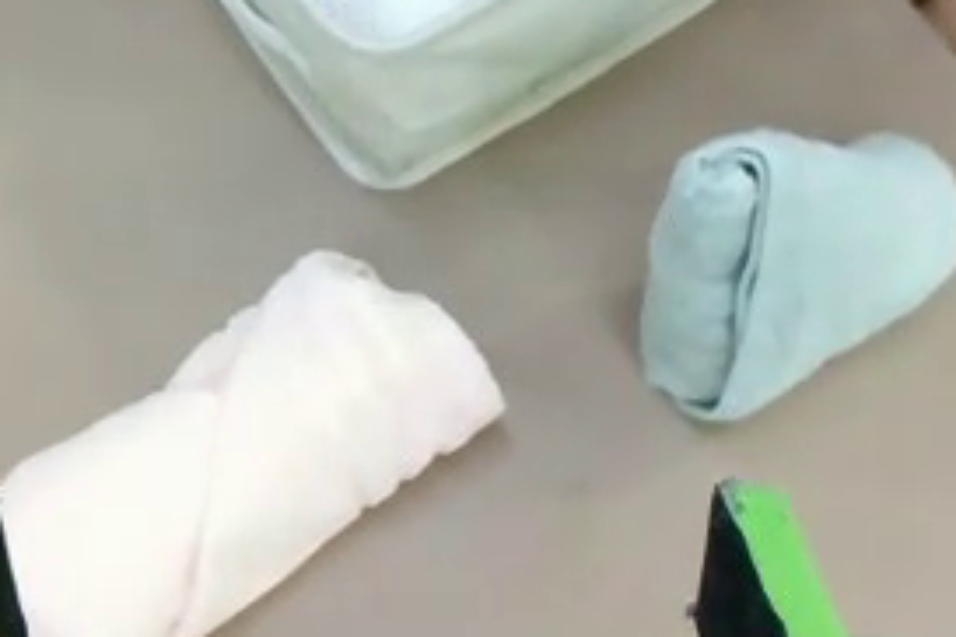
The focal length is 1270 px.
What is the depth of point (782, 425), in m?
0.58
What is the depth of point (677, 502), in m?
0.56
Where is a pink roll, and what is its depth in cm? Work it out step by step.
Location: (250, 470)
Opposite edges: (168, 385), (300, 566)
Size in pixels = sqrt((300 - 168)^2 + (566 - 385)^2) = 224 px
Actual size: about 9.4 cm
Distance = focal length * actual size / size in pixels = 1270 * 9.4 / 224 = 53.3 cm
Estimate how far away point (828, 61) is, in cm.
65.8
